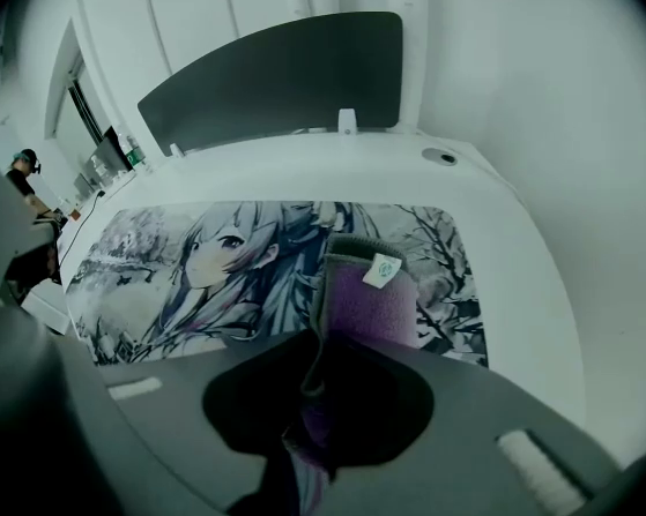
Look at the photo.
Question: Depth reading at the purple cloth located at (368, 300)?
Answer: Approximately 11.2 cm.

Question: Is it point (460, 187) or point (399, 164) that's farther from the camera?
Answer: Point (399, 164), by depth.

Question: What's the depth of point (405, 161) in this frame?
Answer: I'd estimate 25.2 cm.

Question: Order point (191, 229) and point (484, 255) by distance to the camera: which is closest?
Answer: Going with point (484, 255).

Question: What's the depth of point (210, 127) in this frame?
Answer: It's roughly 37.3 cm from the lens.

